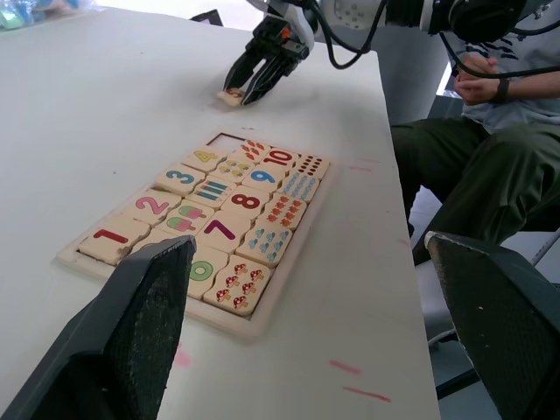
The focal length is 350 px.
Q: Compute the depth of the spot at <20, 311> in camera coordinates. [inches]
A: 6.6 in
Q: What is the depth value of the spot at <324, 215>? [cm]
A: 26.2 cm
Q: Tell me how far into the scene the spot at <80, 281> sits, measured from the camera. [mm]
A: 187 mm
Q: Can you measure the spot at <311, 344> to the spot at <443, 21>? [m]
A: 0.377 m
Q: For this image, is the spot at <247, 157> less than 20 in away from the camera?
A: yes
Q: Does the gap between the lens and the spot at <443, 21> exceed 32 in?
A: no
